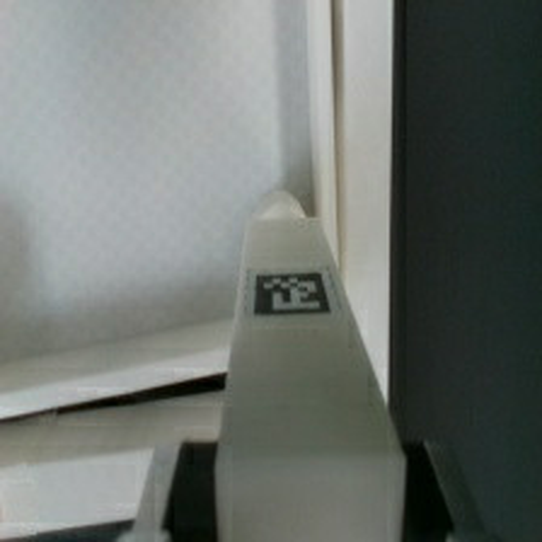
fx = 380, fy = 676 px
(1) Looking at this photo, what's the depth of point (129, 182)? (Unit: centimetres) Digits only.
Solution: 19.1
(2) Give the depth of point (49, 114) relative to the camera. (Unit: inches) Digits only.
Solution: 7.2
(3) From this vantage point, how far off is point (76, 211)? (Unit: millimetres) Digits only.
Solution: 191
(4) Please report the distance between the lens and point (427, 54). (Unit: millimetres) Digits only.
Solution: 194
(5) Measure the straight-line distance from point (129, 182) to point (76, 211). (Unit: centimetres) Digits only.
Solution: 2.8
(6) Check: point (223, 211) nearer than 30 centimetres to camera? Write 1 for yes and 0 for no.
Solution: 1
